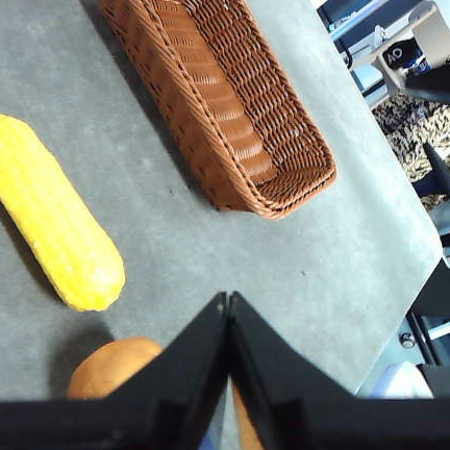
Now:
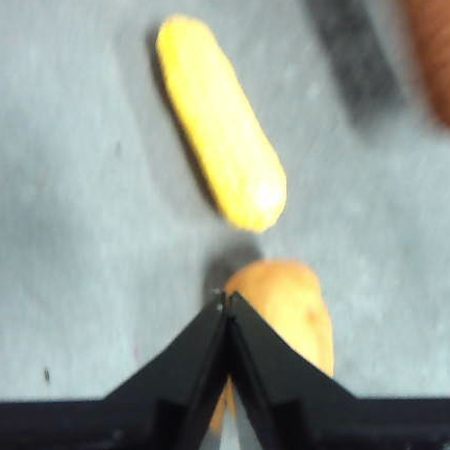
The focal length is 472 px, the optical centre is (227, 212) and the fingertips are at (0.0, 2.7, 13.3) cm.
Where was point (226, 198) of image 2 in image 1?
[64, 285]
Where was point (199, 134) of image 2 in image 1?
[28, 225]
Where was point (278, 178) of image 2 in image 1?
[114, 260]
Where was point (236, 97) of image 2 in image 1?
[63, 184]
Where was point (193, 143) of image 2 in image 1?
[22, 234]
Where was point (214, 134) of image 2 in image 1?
[42, 225]
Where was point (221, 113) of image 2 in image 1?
[47, 202]
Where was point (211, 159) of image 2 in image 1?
[44, 249]
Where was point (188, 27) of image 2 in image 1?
[4, 121]
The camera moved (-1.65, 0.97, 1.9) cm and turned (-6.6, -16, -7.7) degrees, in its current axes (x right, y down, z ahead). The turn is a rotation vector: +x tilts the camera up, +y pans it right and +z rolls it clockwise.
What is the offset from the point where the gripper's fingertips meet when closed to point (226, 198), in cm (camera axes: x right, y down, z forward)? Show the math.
Same point in image 1: (64, 285)
Lens distortion: small
With the camera's turn undone = (64, 285) rotated by (6.6, 16, 7.7) degrees = (198, 215)
Parallax in x = 198 - 226 = -28 px
Pixels from centre = 198 - 227 = -29 px
Depth = (focal length * move right - pixels from centre * move ahead) / parallax = (472 * (-1.65) - (-29) * 1.9) / (-28) = (-778.8 - (-55.1)) / (-28) = -723.7 / (-28) = 25.8 cm
Right of the camera = (x - centre x) * depth / focal length = (226 - 227) * 25.8 / 472 = -0.1 cm
Down from the camera = (y - centre y) * depth / focal length = (198 - 212) * 25.8 / 472 = -0.8 cm
From the fingertips = (right, down, depth) - fingertips = (-0.1, -0.8, 25.8) - (0.0, 2.7, 13.3) = (-0.1, -3.5, 12.5) cm
Between the fingers? no
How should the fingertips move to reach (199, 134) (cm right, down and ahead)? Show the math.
Same point in image 1: (28, 225)
Lens distortion: small
With the camera's turn undone = (28, 225) rotated by (6.6, 16, 7.7) degrees = (173, 155)
Parallax in x = 173 - 199 = -26 px
Pixels from centre = 173 - 227 = -54 px
Depth = (focal length * move right - pixels from centre * move ahead) / parallax = (472 * (-1.65) - (-54) * 1.9) / (-26) = (-778.8 - (-102.6)) / (-26) = -676.2 / (-26) = 26.0 cm
Right of the camera = (x - centre x) * depth / focal length = (199 - 227) * 26.0 / 472 = -1.5 cm
Down from the camera = (y - centre y) * depth / focal length = (134 - 212) * 26.0 / 472 = -4.3 cm
From the fingertips = (right, down, depth) - fingertips = (-1.5, -4.3, 26.0) - (0.0, 2.7, 13.3) = (-1.5, -7.0, 12.7) cm
Between the fingers? no
